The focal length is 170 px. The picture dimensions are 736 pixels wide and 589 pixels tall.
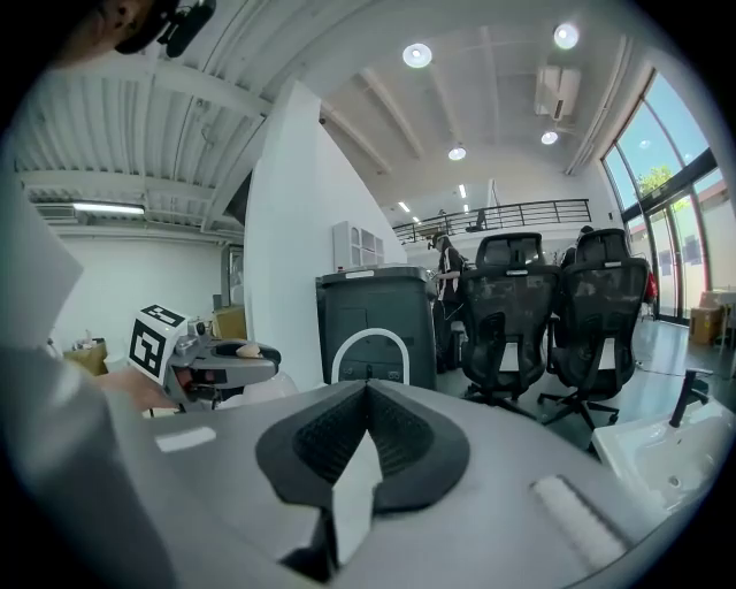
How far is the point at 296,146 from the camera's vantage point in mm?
678

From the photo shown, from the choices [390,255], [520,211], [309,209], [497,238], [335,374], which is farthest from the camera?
[520,211]

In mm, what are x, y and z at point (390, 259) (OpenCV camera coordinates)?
(433, -708, 3330)

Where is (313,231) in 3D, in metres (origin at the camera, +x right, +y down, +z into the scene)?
(-0.268, -0.312, 0.796)

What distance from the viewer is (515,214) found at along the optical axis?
12.918ft

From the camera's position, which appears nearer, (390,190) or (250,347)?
(250,347)

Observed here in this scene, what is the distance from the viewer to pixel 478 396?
101.7cm

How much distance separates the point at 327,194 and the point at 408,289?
1.997m

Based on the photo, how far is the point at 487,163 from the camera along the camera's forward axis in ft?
13.139

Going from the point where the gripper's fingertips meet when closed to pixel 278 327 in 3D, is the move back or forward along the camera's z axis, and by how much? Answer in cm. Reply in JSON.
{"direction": "forward", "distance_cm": 52.4}

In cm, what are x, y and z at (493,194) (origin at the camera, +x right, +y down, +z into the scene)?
(406.4, -325.7, 441.2)

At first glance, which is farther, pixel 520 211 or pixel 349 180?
pixel 520 211

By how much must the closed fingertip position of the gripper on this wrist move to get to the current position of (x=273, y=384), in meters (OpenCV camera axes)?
(-0.111, 0.058, 0.079)

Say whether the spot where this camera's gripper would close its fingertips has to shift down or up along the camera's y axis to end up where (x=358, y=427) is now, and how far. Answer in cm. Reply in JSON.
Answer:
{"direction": "down", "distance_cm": 3.0}

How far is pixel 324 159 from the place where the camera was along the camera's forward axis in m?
2.020

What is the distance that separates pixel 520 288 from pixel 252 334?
1.827 meters

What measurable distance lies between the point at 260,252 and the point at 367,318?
1.767 feet

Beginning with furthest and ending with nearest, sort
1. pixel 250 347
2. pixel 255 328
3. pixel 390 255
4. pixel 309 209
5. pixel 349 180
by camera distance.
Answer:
pixel 390 255
pixel 349 180
pixel 309 209
pixel 255 328
pixel 250 347

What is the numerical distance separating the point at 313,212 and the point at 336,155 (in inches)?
89.18

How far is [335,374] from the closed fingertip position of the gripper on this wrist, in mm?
302

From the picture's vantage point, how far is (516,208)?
396.2 cm

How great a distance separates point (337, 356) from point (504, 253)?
0.775 meters

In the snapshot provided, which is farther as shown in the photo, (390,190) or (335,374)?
(390,190)

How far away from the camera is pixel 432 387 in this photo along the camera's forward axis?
747 mm

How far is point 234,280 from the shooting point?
1874 millimetres

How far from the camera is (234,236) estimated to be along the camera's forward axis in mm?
2913

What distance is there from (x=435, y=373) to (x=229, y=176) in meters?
2.590
